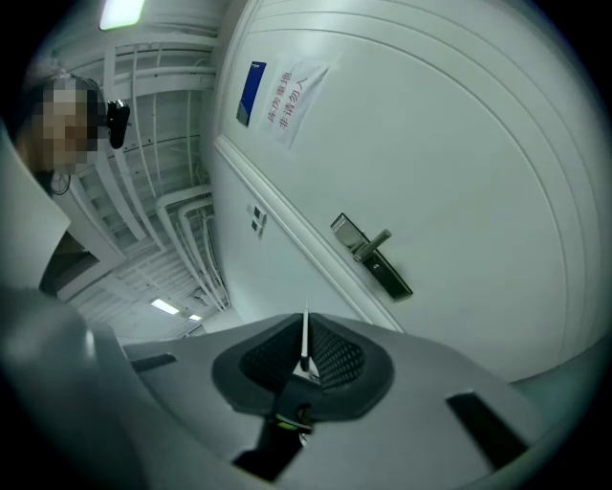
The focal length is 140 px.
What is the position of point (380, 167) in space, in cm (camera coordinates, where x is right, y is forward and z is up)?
(17.6, 30.3, 18.4)

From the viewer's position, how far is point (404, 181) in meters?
0.282

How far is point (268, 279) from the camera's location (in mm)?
1065

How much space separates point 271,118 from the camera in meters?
0.422

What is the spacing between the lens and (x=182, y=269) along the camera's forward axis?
1.969 metres

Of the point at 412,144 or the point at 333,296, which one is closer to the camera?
the point at 412,144

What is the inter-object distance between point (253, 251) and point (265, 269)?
15.5cm

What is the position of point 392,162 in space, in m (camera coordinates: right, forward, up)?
(0.198, 0.280, 0.188)

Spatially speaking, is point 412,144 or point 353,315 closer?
point 412,144

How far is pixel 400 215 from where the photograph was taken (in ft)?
1.054

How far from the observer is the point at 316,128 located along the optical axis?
35.1 centimetres

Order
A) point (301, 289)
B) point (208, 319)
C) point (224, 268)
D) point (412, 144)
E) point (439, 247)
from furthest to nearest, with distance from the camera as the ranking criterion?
point (208, 319), point (224, 268), point (301, 289), point (439, 247), point (412, 144)

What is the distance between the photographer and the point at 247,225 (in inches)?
35.24

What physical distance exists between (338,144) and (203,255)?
226.7cm

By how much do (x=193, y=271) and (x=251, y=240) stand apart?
160.0 cm

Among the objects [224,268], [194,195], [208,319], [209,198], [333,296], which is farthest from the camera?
[208,319]

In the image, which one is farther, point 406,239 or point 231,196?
point 231,196

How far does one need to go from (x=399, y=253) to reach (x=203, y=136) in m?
1.487

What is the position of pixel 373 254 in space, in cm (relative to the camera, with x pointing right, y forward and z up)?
(19.6, 40.4, -3.1)

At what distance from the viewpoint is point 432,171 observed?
23.2 centimetres

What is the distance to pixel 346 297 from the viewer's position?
53.7cm

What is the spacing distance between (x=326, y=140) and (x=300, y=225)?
310 millimetres

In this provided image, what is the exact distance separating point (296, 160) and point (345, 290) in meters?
0.503
